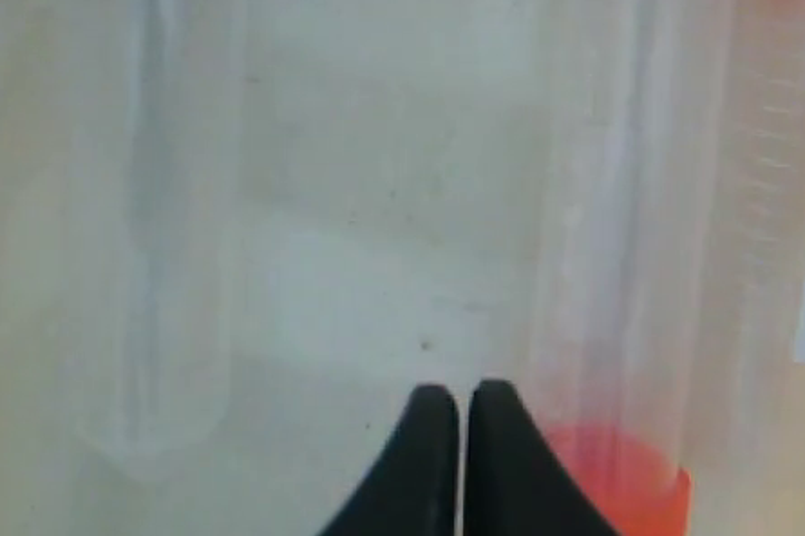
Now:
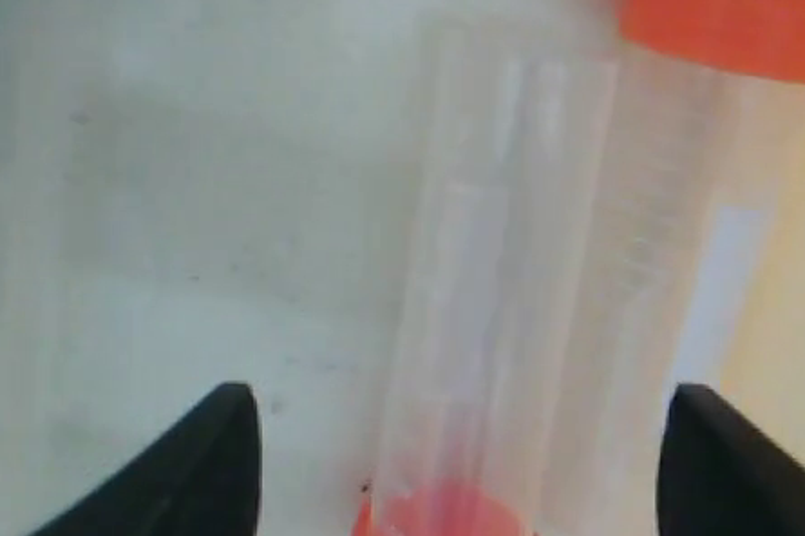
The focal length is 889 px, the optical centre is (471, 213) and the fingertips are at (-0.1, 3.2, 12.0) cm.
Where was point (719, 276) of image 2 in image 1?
out of view
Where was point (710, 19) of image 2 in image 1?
out of view
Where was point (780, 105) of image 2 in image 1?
out of view
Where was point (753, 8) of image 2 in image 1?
out of view
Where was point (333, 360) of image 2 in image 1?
[476, 299]
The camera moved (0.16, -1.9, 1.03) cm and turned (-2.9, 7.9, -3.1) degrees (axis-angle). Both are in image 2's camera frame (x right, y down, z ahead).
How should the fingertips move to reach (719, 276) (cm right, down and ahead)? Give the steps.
In image 1: out of view, so can't triangulate
Estimated depth ≈ 16.0 cm
Right of the camera = (x - centre x) · depth / focal length = (719 - 471) · 16.0 / 889 = 4.5 cm
Down from the camera = (y - centre y) · depth / focal length = (276 - 213) · 16.0 / 889 = 1.1 cm
From the fingertips = (right, down, depth) - fingertips = (4.5, 1.1, 16.0) - (-0.1, 3.2, 12.0) = (4.6, -2.1, 4.0) cm
Is that point where the fingertips would close? no
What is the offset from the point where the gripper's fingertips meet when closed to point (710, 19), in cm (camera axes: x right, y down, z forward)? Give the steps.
In image 1: out of view, so can't triangulate
Estimated depth ≈ 13.3 cm
Right of the camera = (x - centre x) · depth / focal length = (710 - 471) · 13.3 / 889 = 3.6 cm
Down from the camera = (y - centre y) · depth / focal length = (19 - 213) · 13.3 / 889 = -2.9 cm
From the fingertips = (right, down, depth) - fingertips = (3.6, -2.9, 13.3) - (-0.1, 3.2, 12.0) = (3.7, -6.1, 1.3) cm
Is that point where the fingertips would close? no
